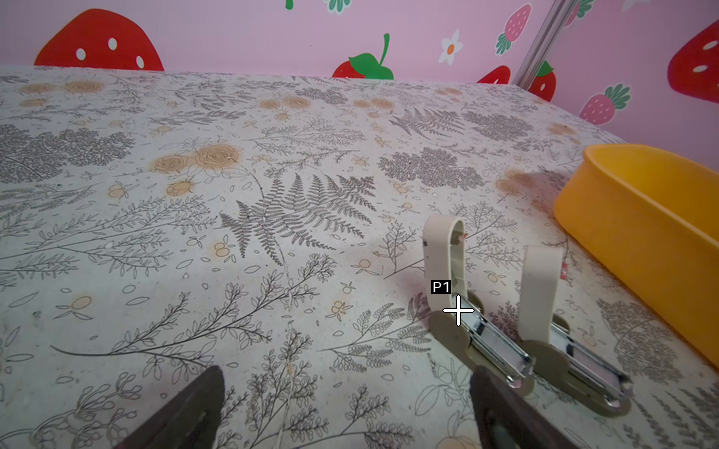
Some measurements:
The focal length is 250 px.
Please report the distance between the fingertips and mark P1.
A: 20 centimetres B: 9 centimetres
B
